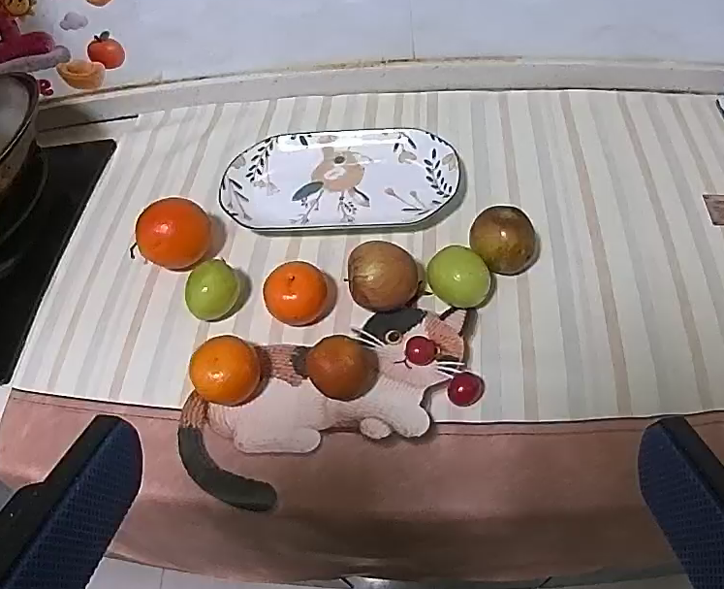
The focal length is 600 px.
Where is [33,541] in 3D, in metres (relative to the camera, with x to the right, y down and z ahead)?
(-0.051, 0.039, 0.077)

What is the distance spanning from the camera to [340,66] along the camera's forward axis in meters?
0.774

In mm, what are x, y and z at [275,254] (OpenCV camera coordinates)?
(-94, -42, 647)

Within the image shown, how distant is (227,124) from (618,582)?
3.683 ft

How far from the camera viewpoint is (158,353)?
1.935 ft

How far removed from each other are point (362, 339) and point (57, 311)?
36.4 centimetres

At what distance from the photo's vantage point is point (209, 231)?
640 millimetres

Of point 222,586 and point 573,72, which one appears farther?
point 222,586

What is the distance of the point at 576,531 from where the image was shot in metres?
0.473

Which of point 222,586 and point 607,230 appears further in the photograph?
point 222,586

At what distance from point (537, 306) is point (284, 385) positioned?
0.253 meters

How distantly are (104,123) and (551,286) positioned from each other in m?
0.701

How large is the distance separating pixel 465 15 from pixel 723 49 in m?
0.376

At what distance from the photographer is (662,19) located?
2.161 ft

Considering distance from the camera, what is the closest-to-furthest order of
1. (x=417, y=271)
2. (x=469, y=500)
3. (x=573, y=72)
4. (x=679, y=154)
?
(x=469, y=500) < (x=417, y=271) < (x=679, y=154) < (x=573, y=72)

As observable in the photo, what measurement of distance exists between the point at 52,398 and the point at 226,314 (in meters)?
0.213

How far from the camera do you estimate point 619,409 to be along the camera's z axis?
0.491 meters

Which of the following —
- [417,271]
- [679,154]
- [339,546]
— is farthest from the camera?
[679,154]

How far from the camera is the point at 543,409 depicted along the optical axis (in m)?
0.504

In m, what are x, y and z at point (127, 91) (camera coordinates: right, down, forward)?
(-0.358, -0.299, 0.821)

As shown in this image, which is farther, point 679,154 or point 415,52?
point 415,52

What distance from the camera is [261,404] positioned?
0.544 metres

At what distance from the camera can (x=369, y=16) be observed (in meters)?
0.713
